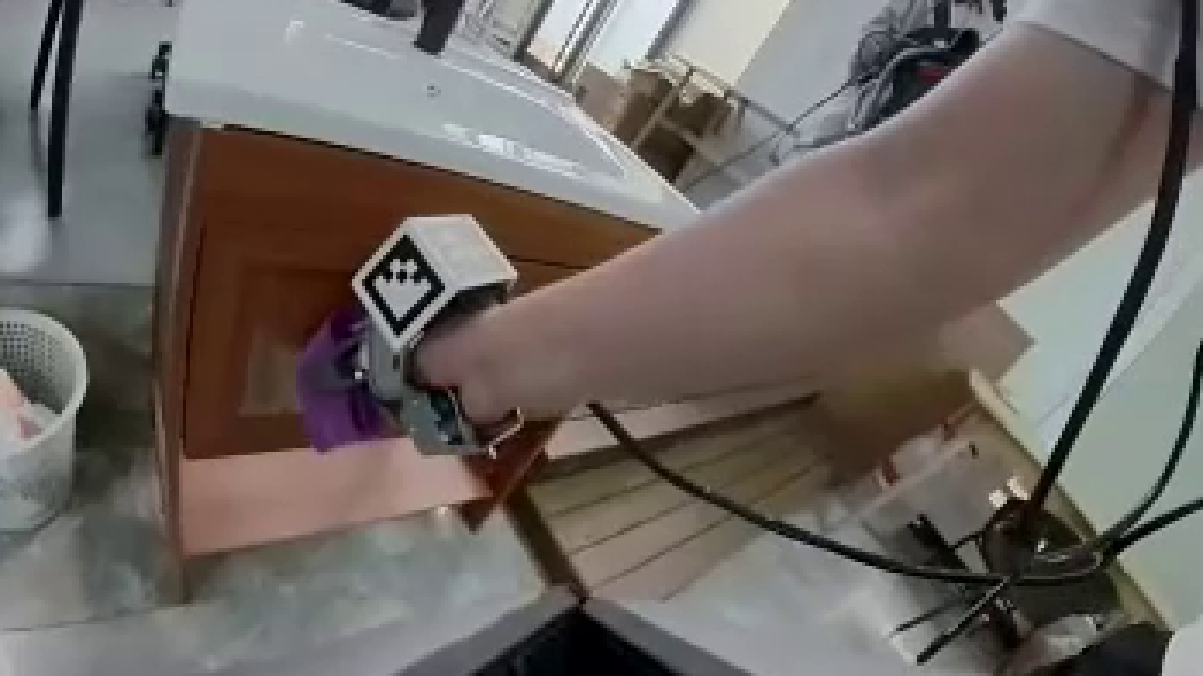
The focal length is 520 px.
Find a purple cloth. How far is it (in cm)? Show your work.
Location: (339, 405)
Edge pixels: (323, 329), (355, 442)
Span in pixels = √((355 - 323)² + (442 - 329)²) = 117 px
Actual span ≈ 9.7 cm
Distance = focal length · actual span / span in pixels = 520 · 9.7 / 117 = 43.1 cm
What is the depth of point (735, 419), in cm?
220.8
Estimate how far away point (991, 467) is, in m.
2.24
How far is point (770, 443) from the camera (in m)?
2.44
